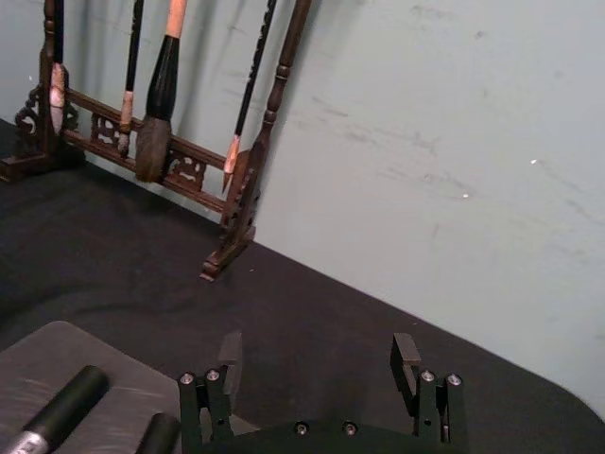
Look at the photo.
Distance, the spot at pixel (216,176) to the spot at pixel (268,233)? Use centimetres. The vector from the spot at pixel (216,176) to the spot at pixel (268,233) has a length of 8.9 centimetres.
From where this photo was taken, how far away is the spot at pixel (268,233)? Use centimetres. From the viewpoint of this photo, the spot at pixel (268,233) is 44.3 centimetres away.
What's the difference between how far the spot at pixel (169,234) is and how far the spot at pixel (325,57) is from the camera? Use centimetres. Relative to the spot at pixel (325,57), the spot at pixel (169,234) is further back by 5.8 centimetres.
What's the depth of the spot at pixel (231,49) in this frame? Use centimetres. In this image, the depth of the spot at pixel (231,49) is roughly 38.0 centimetres.
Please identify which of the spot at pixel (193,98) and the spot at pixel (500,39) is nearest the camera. For the spot at pixel (193,98) versus the spot at pixel (500,39), closer to the camera is the spot at pixel (500,39).
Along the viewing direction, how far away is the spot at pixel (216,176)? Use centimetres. The range from the camera to the spot at pixel (216,176) is 43.1 centimetres.
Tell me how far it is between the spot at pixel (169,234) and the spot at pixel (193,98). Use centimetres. The real-world distance between the spot at pixel (169,234) and the spot at pixel (193,98) is approximately 15.2 centimetres.
